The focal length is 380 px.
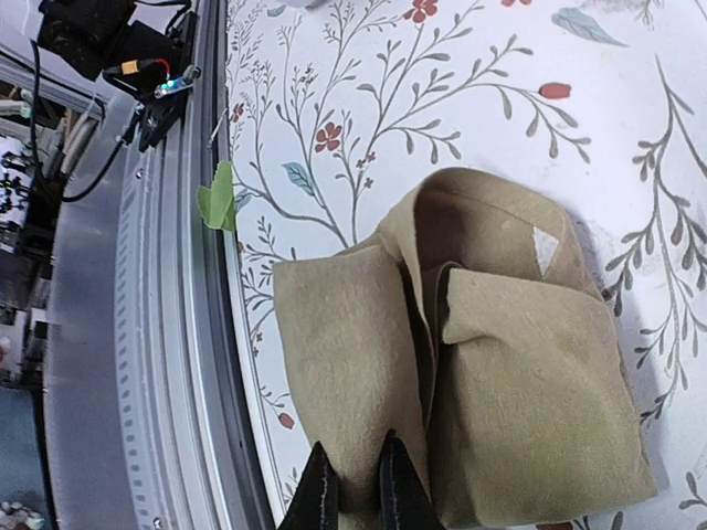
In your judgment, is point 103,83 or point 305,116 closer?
point 305,116

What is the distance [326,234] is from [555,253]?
0.09 meters

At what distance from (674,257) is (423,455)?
8.6 centimetres

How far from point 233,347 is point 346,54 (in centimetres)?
16.5

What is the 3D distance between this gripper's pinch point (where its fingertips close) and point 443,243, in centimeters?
6.4

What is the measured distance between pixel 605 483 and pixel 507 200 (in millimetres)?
80

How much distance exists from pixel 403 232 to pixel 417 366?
0.04m

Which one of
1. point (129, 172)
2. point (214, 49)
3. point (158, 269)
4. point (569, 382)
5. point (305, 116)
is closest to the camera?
point (569, 382)

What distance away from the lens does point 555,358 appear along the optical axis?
7.1 centimetres

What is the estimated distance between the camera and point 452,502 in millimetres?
89

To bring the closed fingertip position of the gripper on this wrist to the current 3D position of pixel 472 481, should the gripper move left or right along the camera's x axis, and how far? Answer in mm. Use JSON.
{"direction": "right", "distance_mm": 30}

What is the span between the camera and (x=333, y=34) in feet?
0.59

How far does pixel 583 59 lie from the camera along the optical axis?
3.89 inches

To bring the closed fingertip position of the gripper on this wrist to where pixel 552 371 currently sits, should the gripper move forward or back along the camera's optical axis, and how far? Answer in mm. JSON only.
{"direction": "back", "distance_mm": 21}

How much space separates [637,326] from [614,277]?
1.5 cm

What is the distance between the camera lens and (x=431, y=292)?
0.10 metres

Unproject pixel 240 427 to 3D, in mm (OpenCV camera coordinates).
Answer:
(-61, 88, 180)

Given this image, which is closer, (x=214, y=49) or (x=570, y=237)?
(x=570, y=237)

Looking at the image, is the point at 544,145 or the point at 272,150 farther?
the point at 272,150

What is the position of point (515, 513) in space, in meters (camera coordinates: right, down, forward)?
(0.043, 0.067, 0.079)

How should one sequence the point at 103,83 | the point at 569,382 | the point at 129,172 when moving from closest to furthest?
the point at 569,382
the point at 129,172
the point at 103,83

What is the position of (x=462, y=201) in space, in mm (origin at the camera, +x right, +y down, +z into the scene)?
(31, -18, 107)

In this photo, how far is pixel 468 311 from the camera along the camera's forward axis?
0.286 feet

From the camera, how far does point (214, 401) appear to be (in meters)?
0.18

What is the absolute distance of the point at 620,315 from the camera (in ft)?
0.27

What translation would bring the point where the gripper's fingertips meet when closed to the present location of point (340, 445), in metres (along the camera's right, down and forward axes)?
(-0.005, -0.010, -0.013)

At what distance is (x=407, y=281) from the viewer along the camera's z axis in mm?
101
